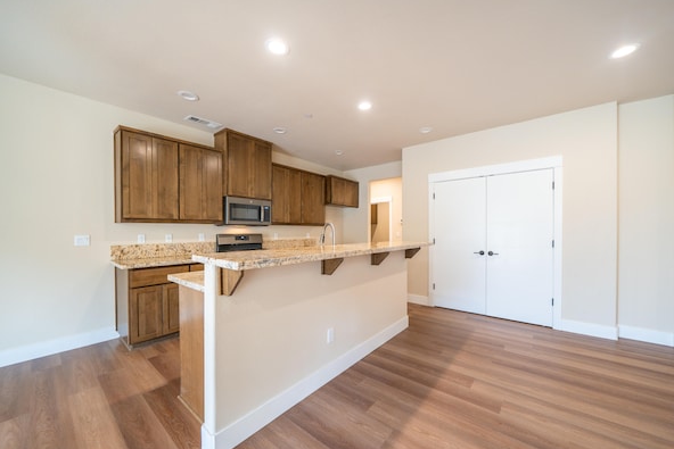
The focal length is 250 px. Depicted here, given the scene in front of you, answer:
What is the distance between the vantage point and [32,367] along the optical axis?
246 cm

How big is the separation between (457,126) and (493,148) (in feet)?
2.10

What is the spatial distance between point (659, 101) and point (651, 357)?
2770 millimetres

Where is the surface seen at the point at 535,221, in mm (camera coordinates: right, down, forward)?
(2699, -46, 3341)

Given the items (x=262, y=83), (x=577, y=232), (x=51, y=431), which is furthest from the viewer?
(x=577, y=232)

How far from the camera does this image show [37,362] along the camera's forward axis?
256 cm

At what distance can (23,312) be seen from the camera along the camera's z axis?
2626mm

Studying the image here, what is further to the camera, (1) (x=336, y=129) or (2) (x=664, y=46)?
(1) (x=336, y=129)

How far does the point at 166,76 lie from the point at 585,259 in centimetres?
502

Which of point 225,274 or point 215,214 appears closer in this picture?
point 225,274

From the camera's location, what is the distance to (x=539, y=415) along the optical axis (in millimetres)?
1697

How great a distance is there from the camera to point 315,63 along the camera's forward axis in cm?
224

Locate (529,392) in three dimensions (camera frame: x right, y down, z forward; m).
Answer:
(1.54, 1.34, 1.94)

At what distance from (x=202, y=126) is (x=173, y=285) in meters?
2.22

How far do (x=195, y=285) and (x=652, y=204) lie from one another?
4.68 m

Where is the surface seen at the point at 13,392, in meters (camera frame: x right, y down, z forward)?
(-2.52, 1.32, 2.07)

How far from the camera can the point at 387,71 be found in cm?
234

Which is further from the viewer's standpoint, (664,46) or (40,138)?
(40,138)

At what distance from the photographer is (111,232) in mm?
3117

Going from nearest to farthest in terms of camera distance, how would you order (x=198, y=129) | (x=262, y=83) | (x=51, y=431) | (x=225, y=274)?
(x=225, y=274)
(x=51, y=431)
(x=262, y=83)
(x=198, y=129)

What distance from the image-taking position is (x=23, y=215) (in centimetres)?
265

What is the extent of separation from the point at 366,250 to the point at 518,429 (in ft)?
5.04

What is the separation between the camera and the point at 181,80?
2534 mm
